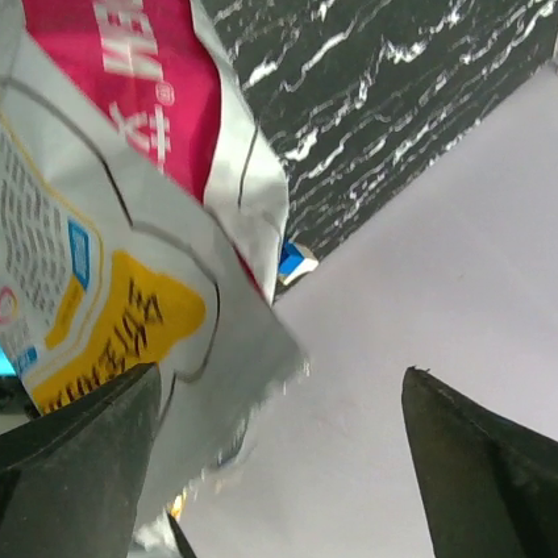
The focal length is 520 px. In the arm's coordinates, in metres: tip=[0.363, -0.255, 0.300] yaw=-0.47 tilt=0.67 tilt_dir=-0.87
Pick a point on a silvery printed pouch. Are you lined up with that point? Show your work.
Silvery printed pouch: pixel (119, 178)
Where the gripper would land, going straight down: (245, 332)
Gap right in the image ≈ -0.003 m
Gap up in the image ≈ 0.004 m
Image right, in the arm's axes = (cos(yaw), sin(yaw)) = (cos(-0.47), sin(-0.47)) = (0.892, -0.453)
Image up, in the arm's axes = (-sin(yaw), cos(yaw)) = (0.453, 0.892)
Move = gap right · image right + gap up · image up = -0.003 · (0.892, -0.453) + 0.004 · (0.453, 0.892) = (-0.001, 0.005) m
Goal = tip + move = (0.363, -0.255) + (-0.001, 0.005) = (0.362, -0.250) m
Distance to move = √((-0.001)² + 0.005²) = 0.005 m
Lined up (within 0.02 m)? 0.005 < 0.02, so yes
